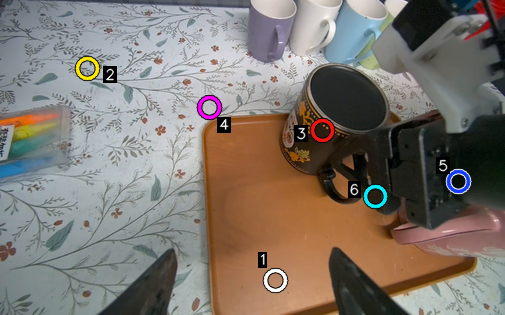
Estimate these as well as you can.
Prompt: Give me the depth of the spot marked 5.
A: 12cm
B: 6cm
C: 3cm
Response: A: 12cm

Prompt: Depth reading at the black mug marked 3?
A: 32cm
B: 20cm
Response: B: 20cm

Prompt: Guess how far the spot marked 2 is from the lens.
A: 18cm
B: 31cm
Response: B: 31cm

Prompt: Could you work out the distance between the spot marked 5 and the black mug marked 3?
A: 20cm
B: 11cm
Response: B: 11cm

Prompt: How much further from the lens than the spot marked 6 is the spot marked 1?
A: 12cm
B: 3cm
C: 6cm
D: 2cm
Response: C: 6cm

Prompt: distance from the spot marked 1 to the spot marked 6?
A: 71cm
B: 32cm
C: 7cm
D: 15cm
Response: D: 15cm

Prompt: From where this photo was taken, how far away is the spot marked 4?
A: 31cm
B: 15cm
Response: A: 31cm

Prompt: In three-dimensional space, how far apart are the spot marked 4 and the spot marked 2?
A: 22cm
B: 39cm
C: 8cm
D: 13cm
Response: A: 22cm

